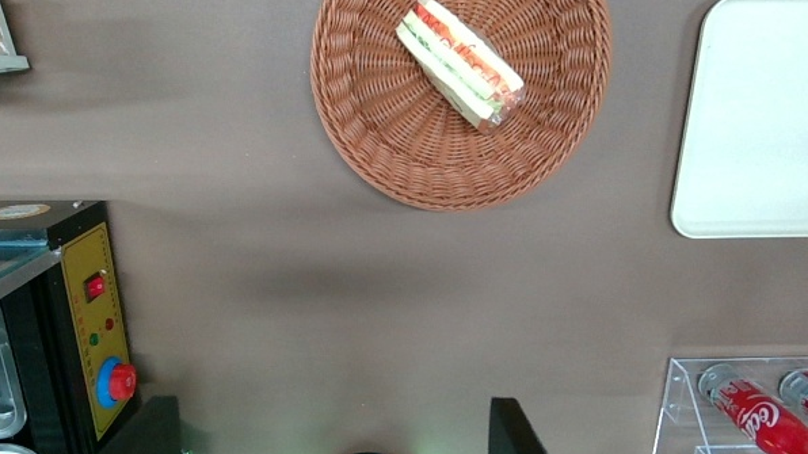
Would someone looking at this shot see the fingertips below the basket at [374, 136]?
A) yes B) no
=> A)
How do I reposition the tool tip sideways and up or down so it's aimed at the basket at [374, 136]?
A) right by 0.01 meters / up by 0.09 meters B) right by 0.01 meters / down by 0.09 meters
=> A)
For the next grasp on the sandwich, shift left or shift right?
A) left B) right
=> B)
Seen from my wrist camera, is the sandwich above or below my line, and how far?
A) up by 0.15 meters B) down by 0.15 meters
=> A)
